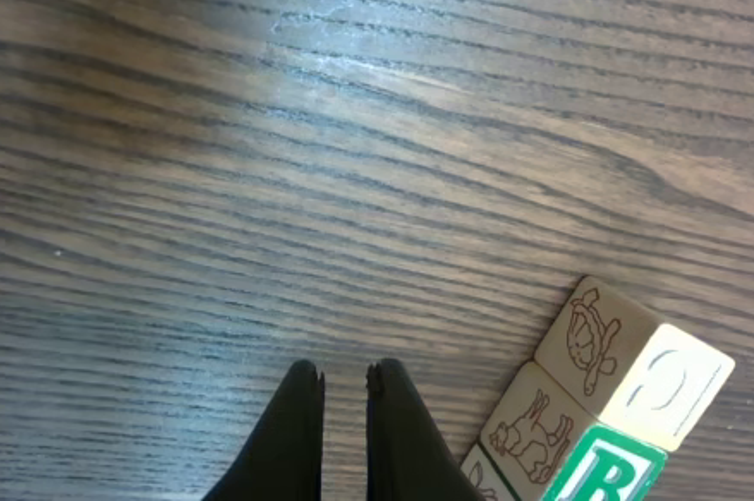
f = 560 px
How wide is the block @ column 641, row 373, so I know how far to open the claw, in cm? about 2.9 centimetres
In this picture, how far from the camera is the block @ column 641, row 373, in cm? about 13.3 centimetres
